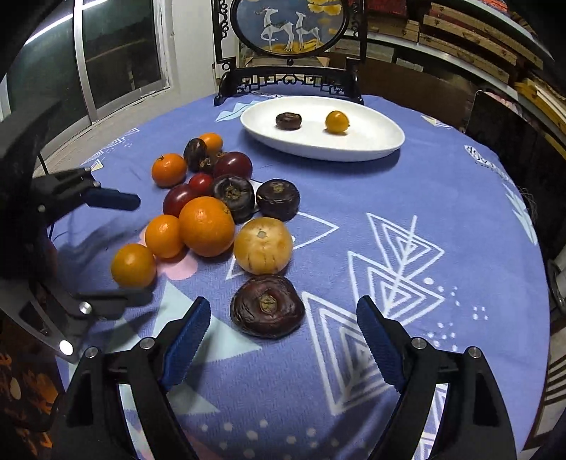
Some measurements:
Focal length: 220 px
Which is the far one, pixel <457, 176> or pixel <465, 311>? Reply in plain English. -> Pixel <457, 176> is farther.
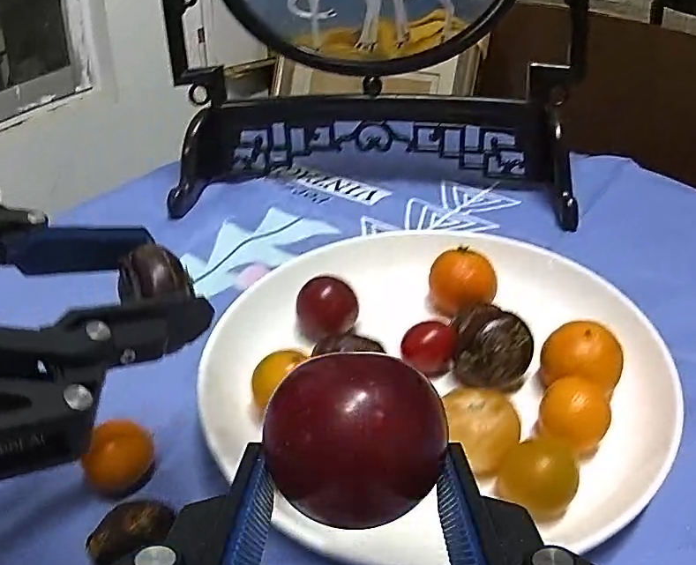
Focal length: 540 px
Which is the far one, pixel <609, 48> or pixel <377, 123>? Reply in plain English. -> Pixel <609, 48> is farther.
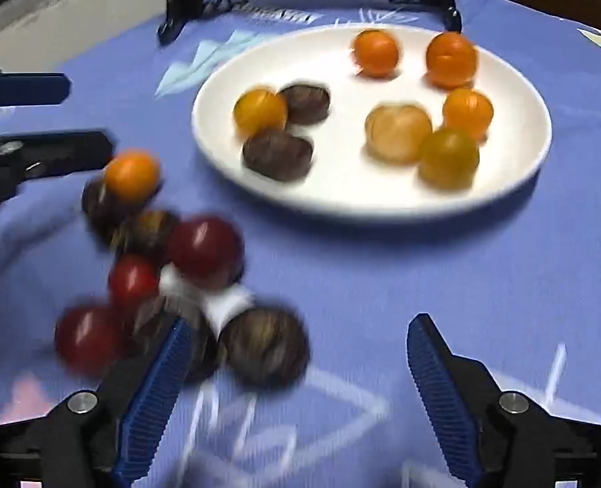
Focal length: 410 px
Which is the far one, pixel <417, 53> or pixel <171, 461>? Reply in plain English. -> Pixel <417, 53> is farther.
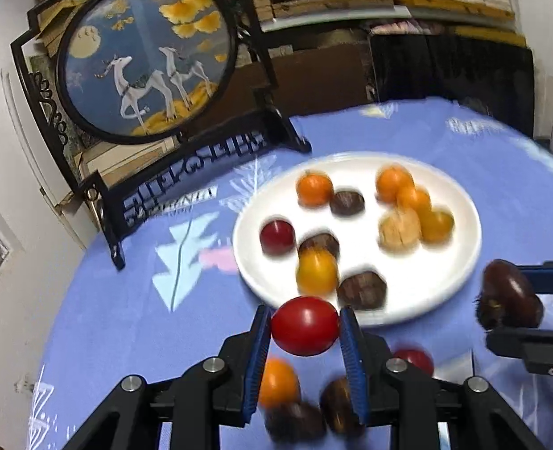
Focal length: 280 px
Which is the far one, pixel <177, 293> or pixel <266, 328>? Reply in plain English. -> Pixel <177, 293> is farther.
